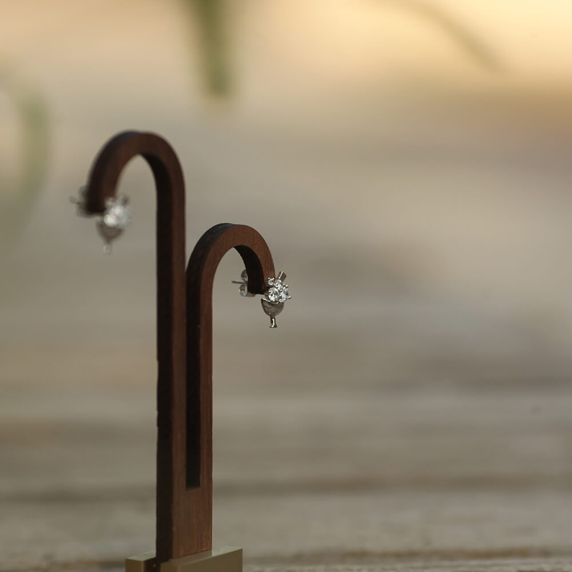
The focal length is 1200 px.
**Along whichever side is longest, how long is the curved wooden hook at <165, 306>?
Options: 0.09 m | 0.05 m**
0.09 m

